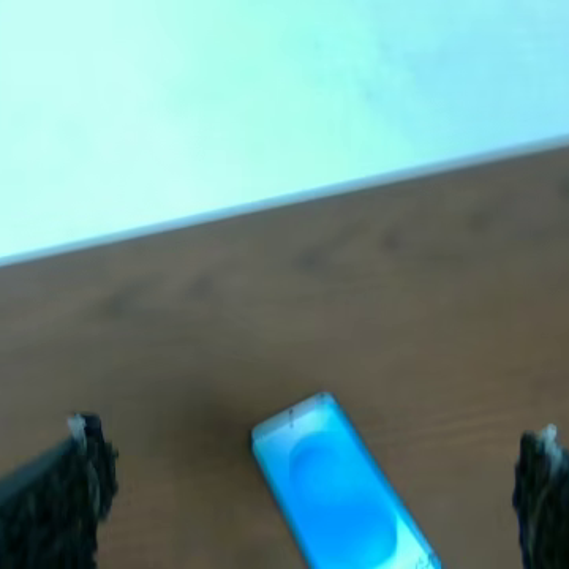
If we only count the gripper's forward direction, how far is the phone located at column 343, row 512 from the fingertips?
~17.8 cm.
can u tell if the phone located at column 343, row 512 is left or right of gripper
Right.
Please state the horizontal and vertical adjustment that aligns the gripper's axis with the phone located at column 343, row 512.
1.8 cm right and 22.5 cm down.
